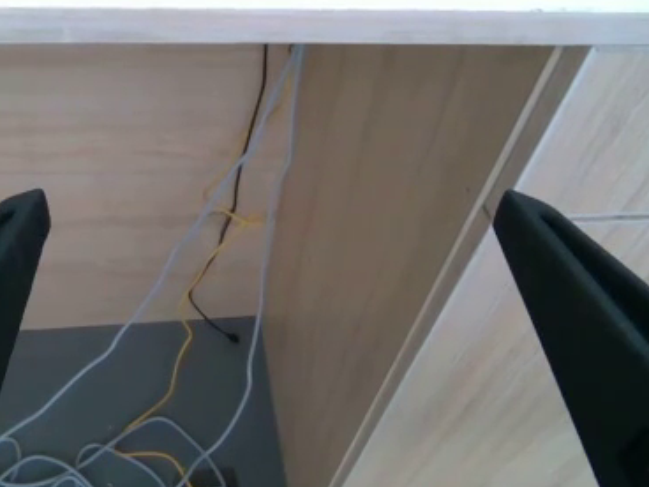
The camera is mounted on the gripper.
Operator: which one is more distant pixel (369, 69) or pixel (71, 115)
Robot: pixel (71, 115)
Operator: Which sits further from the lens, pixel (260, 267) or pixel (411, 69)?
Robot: pixel (260, 267)
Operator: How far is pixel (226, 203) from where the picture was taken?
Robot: 38.4in
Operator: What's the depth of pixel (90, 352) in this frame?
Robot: 43.8in
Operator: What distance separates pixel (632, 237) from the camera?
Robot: 19.0in
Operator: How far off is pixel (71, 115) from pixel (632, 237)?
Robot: 27.1in
